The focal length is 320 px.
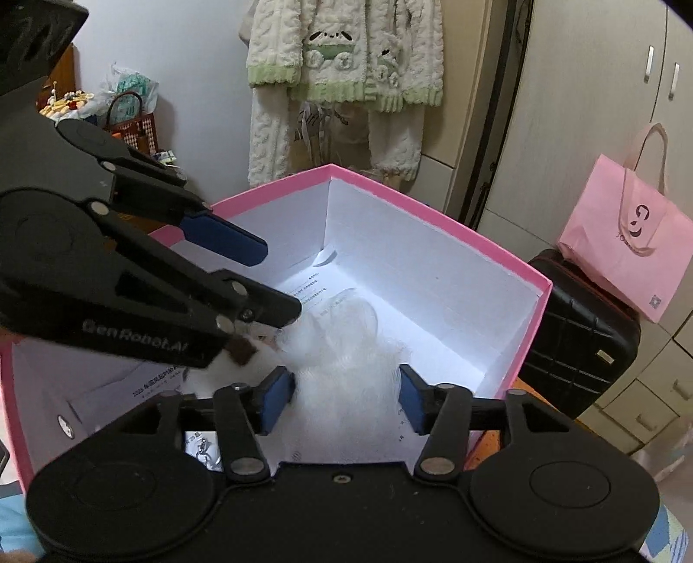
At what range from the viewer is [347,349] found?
132 mm

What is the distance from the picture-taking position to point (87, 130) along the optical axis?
0.106 meters

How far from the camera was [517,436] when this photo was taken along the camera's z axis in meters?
0.061

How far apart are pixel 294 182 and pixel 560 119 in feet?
2.407

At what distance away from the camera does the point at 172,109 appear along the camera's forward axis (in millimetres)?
962

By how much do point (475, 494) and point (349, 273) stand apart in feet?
0.908

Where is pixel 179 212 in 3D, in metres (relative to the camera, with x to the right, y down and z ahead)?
(-0.083, -0.045, 0.146)

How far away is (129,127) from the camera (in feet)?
2.622

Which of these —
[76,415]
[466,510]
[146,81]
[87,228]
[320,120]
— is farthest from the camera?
[320,120]

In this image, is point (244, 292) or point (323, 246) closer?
point (244, 292)

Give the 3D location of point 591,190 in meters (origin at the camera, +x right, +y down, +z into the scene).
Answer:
(0.551, -0.243, 0.521)

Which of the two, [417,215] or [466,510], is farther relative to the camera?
[417,215]

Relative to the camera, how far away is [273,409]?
0.346ft

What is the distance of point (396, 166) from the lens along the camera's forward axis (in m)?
1.016

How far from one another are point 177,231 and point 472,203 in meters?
0.897

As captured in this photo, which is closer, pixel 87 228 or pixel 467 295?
pixel 87 228

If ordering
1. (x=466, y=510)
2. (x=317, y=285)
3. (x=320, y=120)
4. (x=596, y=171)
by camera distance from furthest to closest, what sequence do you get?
(x=320, y=120) → (x=596, y=171) → (x=317, y=285) → (x=466, y=510)

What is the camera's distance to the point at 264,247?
7.26 inches

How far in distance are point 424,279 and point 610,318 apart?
59.3cm

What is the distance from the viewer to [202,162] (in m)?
1.199

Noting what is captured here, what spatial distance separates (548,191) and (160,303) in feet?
2.881

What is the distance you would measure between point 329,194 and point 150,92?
3.409ft

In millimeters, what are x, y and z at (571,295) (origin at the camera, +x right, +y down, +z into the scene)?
(500, -12, 572)
